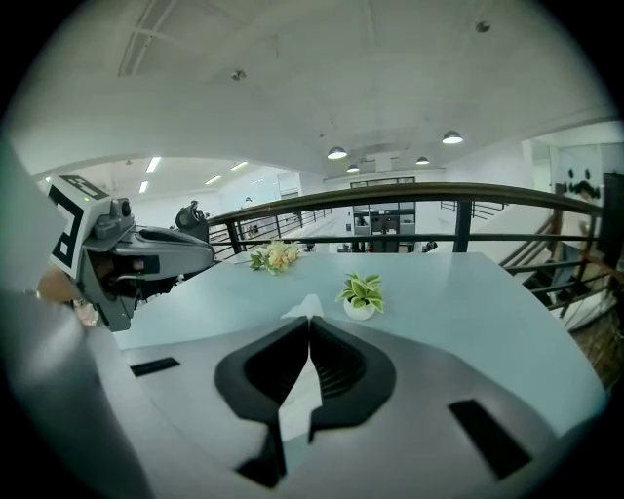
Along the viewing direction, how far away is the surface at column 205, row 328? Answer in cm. 26.4 cm
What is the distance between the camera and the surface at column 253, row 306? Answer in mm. 338 mm
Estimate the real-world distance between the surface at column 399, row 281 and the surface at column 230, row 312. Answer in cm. 44.3 cm
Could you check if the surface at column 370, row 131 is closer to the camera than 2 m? no
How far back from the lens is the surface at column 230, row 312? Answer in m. 0.320 m
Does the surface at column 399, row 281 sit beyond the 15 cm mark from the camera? yes
